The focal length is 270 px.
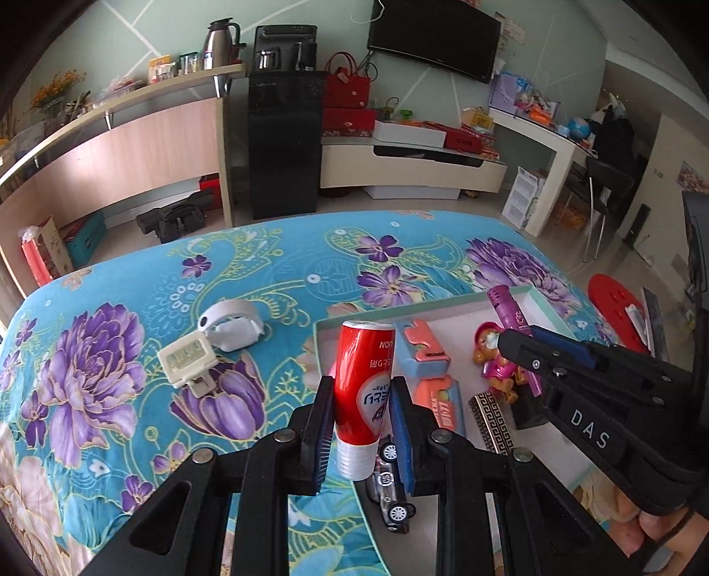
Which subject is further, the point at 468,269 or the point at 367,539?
the point at 468,269

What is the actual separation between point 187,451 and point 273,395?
0.092 m

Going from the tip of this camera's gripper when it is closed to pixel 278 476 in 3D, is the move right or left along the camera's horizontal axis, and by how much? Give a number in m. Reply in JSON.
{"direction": "left", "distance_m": 0.021}

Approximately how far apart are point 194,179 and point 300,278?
1.347 meters

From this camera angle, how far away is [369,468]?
11.0cm

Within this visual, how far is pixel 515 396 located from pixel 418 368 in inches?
3.90

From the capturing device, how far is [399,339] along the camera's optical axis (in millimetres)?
239

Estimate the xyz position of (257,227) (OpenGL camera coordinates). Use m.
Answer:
(-0.151, 0.126, -0.370)

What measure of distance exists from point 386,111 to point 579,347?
1692 millimetres

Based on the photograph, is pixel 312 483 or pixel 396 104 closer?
pixel 312 483

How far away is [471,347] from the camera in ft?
0.880

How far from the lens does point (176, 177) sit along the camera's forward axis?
994 mm

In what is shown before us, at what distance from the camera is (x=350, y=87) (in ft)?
3.405

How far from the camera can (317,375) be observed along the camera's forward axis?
0.235m

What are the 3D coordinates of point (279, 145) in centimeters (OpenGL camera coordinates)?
(-34.4, 71.9, -97.5)

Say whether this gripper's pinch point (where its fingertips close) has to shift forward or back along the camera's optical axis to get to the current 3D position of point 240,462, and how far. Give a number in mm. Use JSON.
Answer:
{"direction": "back", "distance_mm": 64}

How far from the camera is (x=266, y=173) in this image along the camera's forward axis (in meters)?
1.050

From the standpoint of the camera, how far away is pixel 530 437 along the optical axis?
19.9cm

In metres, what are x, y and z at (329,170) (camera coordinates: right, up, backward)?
(-0.144, 0.684, -1.178)

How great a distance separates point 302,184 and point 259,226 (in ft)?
3.021

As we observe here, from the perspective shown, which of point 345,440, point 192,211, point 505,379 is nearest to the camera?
point 345,440

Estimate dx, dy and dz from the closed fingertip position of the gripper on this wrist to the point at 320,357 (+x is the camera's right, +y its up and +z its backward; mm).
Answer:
(-36, -6, -112)

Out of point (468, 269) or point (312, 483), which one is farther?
point (468, 269)

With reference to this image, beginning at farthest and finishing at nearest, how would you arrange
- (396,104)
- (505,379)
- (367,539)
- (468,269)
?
(396,104) → (468,269) → (505,379) → (367,539)

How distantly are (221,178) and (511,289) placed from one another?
0.907 m

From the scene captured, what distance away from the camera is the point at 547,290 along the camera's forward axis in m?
0.356

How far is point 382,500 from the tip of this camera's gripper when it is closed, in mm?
87
